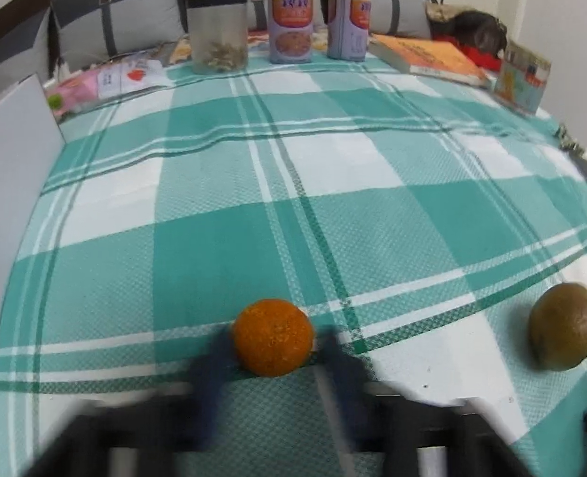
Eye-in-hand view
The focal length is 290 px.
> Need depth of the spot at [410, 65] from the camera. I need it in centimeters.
~36.9 centimeters
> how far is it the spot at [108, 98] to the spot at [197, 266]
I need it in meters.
~0.321 meters
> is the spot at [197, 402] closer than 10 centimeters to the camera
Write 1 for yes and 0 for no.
1
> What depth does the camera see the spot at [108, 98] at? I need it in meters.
~0.298 meters
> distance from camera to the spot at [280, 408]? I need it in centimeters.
~10.3 centimeters
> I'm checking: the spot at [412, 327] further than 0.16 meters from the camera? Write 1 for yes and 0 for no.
0
